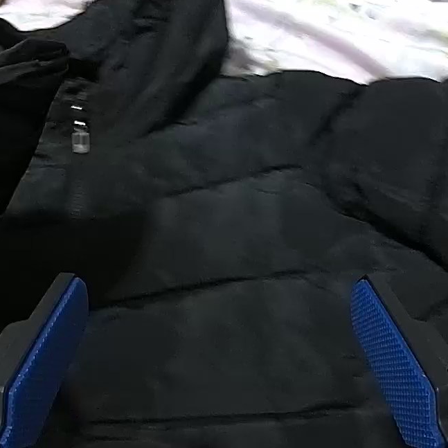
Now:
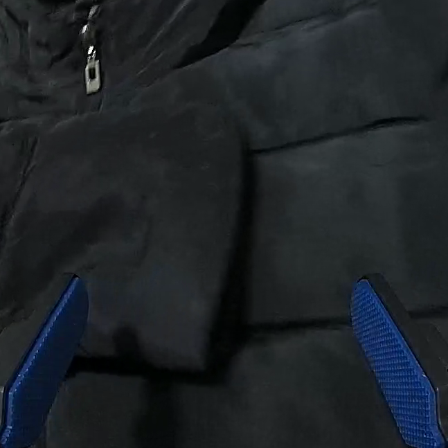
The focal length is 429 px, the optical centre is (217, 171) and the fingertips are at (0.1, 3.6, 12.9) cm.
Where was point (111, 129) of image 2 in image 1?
[96, 179]
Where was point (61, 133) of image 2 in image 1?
[58, 181]
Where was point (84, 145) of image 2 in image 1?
[76, 190]
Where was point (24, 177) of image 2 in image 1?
[24, 212]
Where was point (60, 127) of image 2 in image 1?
[57, 177]
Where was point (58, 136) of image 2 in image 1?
[56, 183]
